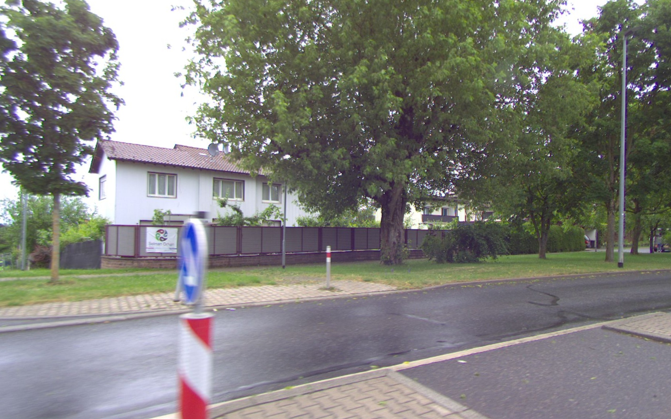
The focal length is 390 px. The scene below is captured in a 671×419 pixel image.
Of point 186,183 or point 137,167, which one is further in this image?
point 186,183

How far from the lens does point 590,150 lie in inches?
728

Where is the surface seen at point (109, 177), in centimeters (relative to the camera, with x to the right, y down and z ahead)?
(-1454, -200, 2477)

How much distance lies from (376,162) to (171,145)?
929 inches

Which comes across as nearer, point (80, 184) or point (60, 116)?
point (80, 184)

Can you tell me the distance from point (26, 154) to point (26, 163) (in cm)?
21

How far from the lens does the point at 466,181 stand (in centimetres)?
1833

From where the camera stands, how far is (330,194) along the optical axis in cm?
1607

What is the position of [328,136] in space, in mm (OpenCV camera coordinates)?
(-268, -2410, 13406)

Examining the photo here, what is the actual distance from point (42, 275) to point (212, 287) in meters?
7.35

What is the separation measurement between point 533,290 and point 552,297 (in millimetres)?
882

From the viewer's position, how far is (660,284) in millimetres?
10199

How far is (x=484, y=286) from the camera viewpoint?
9.09m

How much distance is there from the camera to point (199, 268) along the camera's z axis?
13747 millimetres

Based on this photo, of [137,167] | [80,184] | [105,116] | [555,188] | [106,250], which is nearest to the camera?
[105,116]

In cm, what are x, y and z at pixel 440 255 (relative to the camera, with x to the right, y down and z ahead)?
(514, 219, 1910)

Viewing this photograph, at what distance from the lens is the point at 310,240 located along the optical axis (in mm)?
20260

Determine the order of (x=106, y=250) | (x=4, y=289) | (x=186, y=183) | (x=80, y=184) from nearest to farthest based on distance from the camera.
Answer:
1. (x=4, y=289)
2. (x=80, y=184)
3. (x=106, y=250)
4. (x=186, y=183)

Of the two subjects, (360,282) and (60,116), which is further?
(60,116)

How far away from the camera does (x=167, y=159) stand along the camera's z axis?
25841 millimetres

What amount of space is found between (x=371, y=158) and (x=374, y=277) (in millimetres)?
4168

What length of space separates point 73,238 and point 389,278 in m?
19.4

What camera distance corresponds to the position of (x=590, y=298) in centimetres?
804
